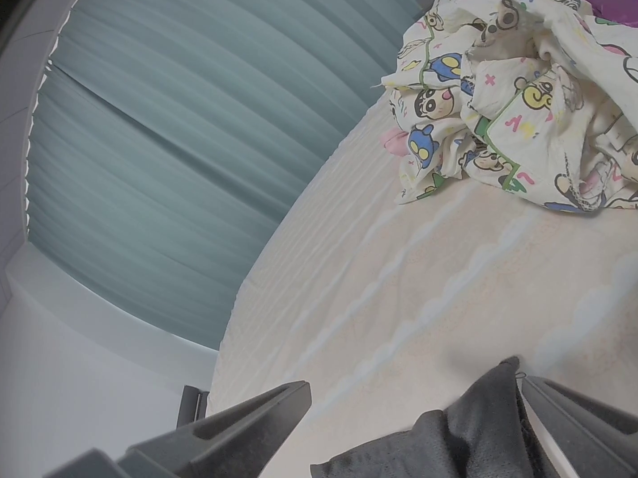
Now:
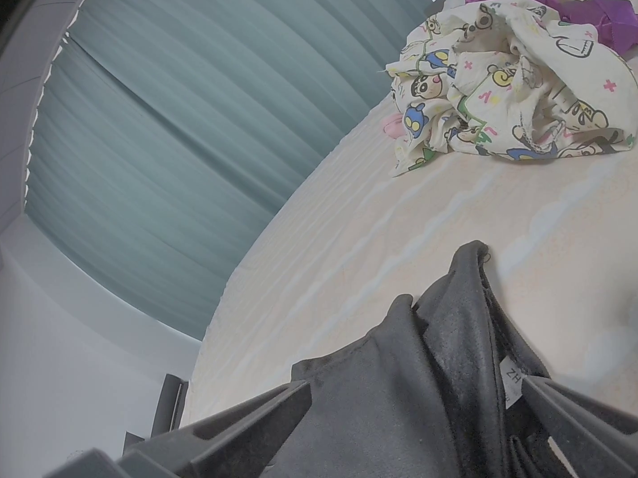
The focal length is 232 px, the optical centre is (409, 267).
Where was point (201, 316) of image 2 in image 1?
[212, 325]
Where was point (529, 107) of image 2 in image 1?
[575, 147]
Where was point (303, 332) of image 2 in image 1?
[317, 386]
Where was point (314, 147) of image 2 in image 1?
[312, 149]
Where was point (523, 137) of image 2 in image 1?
[569, 190]
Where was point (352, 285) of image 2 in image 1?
[364, 345]
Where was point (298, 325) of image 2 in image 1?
[311, 376]
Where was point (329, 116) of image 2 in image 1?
[326, 117]
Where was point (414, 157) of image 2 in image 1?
[424, 186]
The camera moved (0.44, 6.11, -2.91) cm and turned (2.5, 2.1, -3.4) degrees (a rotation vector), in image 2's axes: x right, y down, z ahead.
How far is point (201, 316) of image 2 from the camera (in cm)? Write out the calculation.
In image 1: (212, 325)
Lens distortion: too large to triangulate
Depth by eye: about 166.1 cm
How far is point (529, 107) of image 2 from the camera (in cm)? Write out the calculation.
In image 1: (575, 147)
Lens distortion: too large to triangulate
Depth by eye: about 14.0 cm
